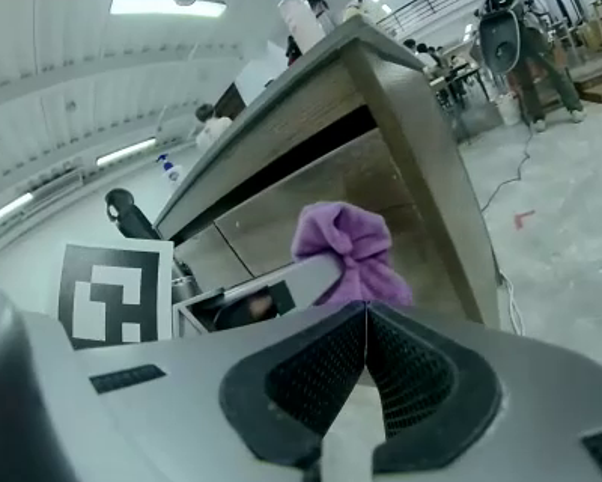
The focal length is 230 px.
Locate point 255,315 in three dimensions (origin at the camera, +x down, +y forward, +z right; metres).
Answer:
(0.045, 0.144, -0.028)

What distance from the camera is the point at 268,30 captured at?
271.4 centimetres

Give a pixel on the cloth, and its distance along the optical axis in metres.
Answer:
(346, 244), 0.181 metres

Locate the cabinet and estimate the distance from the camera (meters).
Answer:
(387, 145), 0.171 meters

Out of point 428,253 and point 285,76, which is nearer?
point 285,76

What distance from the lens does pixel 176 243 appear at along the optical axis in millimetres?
662

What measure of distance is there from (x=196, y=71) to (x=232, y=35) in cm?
86.7

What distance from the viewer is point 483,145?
1.54 metres

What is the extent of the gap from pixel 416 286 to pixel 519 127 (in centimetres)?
243.4

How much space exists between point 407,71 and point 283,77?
206mm

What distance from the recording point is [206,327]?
0.411ft

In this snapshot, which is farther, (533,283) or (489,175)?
(489,175)

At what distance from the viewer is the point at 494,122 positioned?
1.68m

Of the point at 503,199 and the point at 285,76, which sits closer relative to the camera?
the point at 285,76

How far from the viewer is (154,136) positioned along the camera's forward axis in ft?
12.92

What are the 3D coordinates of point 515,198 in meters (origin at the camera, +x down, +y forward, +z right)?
(-0.172, 0.815, 1.071)

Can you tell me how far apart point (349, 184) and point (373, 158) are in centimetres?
4.0

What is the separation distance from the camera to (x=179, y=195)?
45.6 centimetres

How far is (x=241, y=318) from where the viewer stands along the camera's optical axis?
0.455 ft
